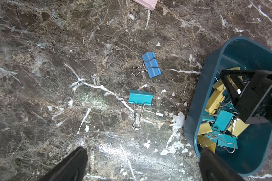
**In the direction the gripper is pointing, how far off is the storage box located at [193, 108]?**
142 mm

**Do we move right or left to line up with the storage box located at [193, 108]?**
right

